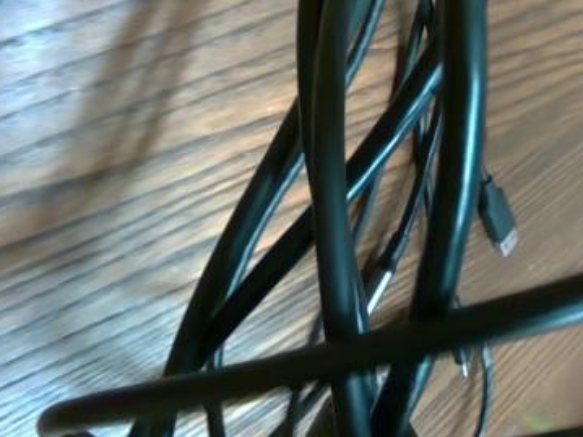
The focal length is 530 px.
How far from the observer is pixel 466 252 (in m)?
0.241

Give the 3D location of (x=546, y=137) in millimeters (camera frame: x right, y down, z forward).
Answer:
(128, -41, 252)

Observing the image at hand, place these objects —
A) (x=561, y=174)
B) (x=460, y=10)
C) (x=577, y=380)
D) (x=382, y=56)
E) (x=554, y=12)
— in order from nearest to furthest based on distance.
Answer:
(x=460, y=10) < (x=382, y=56) < (x=554, y=12) < (x=561, y=174) < (x=577, y=380)

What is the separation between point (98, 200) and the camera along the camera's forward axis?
148 mm

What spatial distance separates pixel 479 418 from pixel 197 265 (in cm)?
21.0

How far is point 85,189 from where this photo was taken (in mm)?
146

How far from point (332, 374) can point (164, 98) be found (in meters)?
0.100

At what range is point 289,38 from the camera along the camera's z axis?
0.540ft

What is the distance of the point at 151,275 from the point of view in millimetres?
162

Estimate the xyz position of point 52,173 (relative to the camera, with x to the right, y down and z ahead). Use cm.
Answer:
(-5.8, -1.1, 14.1)

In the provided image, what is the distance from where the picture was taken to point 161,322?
0.550ft

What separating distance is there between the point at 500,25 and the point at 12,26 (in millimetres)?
174

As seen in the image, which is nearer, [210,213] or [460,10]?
[460,10]

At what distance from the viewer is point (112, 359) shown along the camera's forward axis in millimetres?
162

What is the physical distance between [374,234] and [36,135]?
0.392 ft

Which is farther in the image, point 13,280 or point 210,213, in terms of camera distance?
point 210,213

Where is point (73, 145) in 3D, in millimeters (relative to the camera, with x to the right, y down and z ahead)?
(-53, -18, 142)

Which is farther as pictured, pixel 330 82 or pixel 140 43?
pixel 140 43

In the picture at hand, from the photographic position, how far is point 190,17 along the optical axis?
0.485 feet

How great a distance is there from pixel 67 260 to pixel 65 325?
0.019m

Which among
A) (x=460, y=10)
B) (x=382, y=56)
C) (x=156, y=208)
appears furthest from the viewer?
(x=382, y=56)

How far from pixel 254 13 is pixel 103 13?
4.1 cm

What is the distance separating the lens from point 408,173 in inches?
8.16
